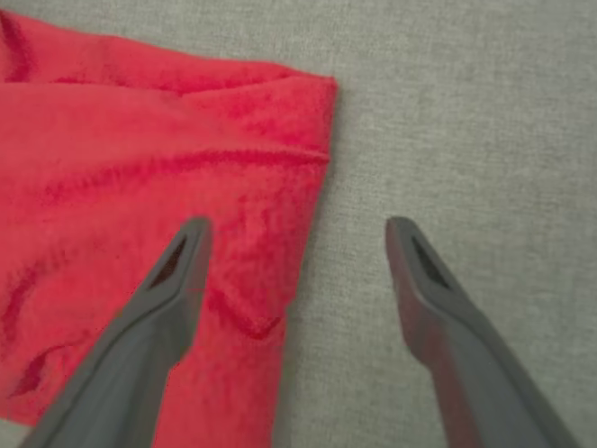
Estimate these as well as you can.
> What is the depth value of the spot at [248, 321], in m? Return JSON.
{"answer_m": 0.162}
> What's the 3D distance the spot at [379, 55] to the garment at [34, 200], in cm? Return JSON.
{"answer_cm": 14.9}
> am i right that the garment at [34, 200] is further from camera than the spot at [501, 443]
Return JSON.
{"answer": true}
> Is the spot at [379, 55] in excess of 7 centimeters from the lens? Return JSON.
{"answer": true}
